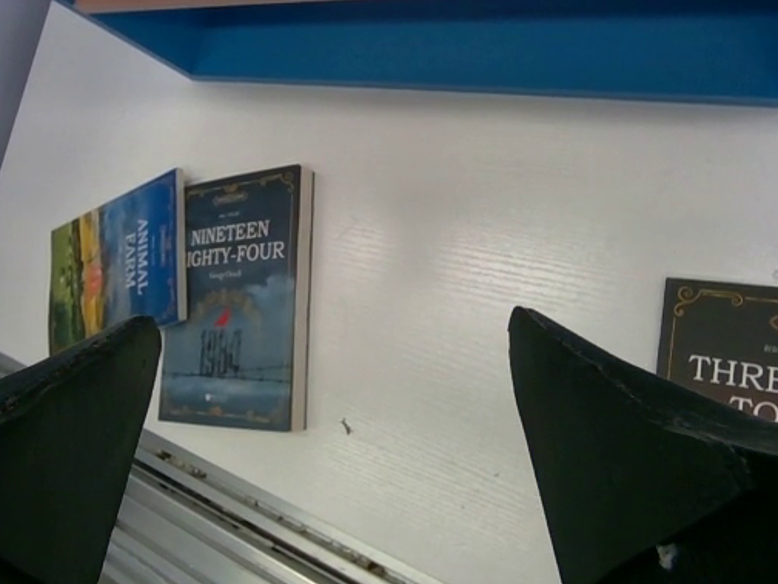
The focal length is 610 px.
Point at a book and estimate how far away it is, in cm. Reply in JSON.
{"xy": [234, 367], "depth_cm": 48.4}
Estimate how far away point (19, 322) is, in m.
0.67
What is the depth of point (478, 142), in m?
0.44
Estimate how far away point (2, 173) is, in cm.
74.5
